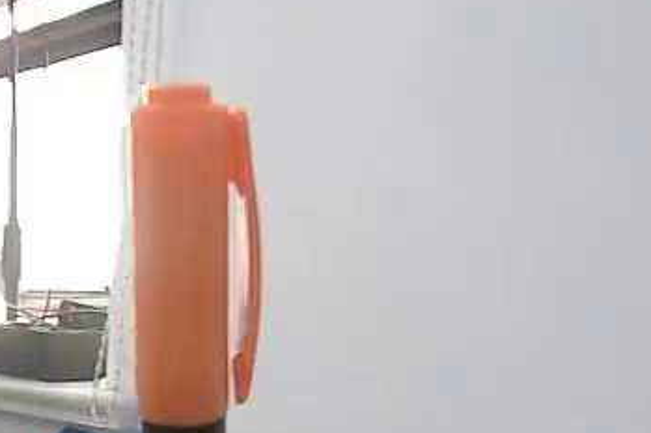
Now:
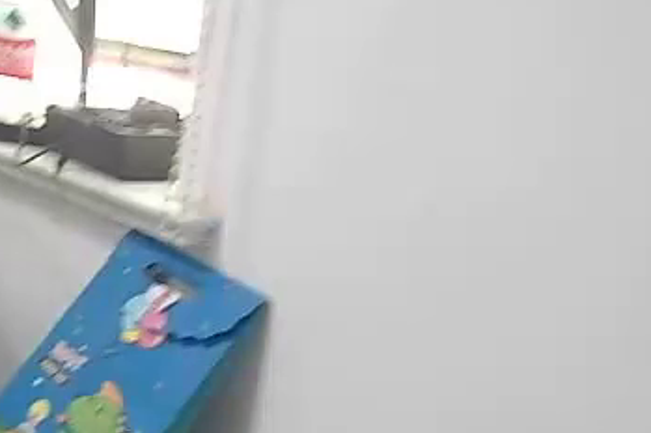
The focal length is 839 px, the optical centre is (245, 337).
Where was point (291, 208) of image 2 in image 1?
hidden
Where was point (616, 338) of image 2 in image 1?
out of view
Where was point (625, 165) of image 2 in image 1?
[529, 263]
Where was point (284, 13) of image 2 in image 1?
hidden
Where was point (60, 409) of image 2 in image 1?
out of view
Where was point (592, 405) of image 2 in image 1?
out of view
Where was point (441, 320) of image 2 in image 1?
out of view
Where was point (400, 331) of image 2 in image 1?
out of view
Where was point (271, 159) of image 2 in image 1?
hidden
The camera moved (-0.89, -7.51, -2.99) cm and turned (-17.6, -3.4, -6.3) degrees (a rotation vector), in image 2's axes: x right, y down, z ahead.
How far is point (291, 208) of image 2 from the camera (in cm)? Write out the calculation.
In image 1: hidden, so can't triangulate
Depth ~ 68.3 cm
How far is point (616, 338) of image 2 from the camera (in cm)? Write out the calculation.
In image 1: out of view, so can't triangulate
Depth ~ 52.1 cm
